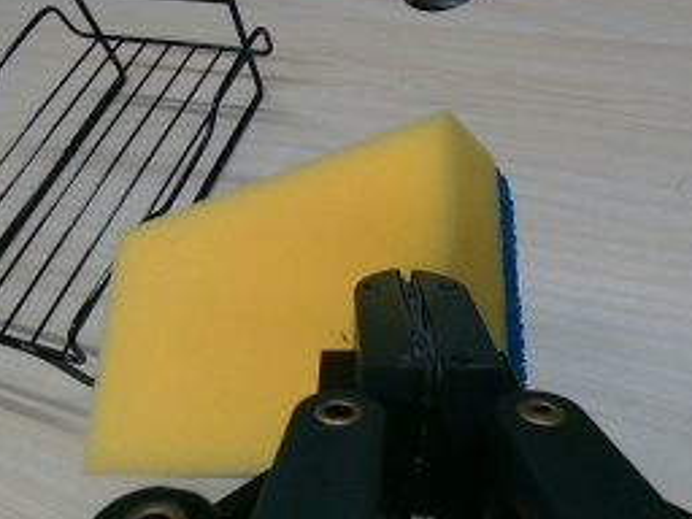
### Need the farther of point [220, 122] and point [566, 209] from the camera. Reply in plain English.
Point [220, 122], I'd say.

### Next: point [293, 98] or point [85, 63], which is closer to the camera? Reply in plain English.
Point [293, 98].

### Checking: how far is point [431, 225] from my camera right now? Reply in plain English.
About 12.8 cm.

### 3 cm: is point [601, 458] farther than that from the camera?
yes

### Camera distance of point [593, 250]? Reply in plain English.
Roughly 26.3 cm from the viewpoint.

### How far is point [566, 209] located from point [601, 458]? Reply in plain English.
That's roughly 23.3 cm.

